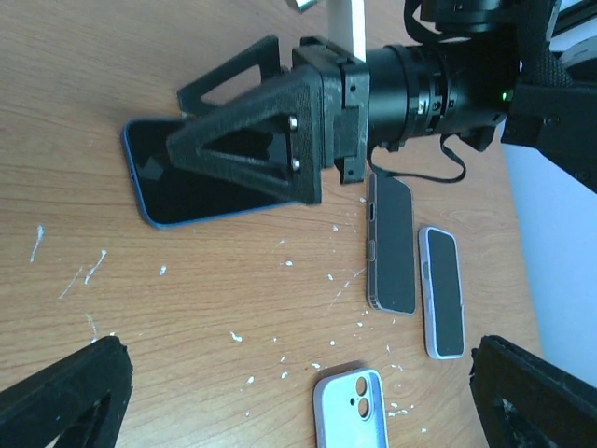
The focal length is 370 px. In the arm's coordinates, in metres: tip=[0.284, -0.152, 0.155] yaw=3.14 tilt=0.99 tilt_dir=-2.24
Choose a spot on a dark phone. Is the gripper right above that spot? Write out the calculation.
Dark phone: at (174, 196)
Where the gripper would land: (116, 344)
Offset right in the image: about 0.023 m
Offset up in the image: about 0.090 m
Image right, in the arm's axes = (cos(yaw), sin(yaw)) = (cos(3.14), sin(3.14)) = (-1.000, 0.002)
Image up, in the arm's axes = (-sin(yaw), cos(yaw)) = (-0.002, -1.000)
Move = offset right * image right + offset up * image up = 0.023 * (-1.000, 0.002) + 0.090 * (-0.002, -1.000) = (-0.023, -0.090) m
New position = tip + move = (0.284, -0.152) + (-0.023, -0.090) = (0.261, -0.242) m
Length of the move = sqrt((-0.023)^2 + (-0.090)^2) = 0.093 m
Lined up (within 0.02 m)? 0.093 >= 0.02, so no
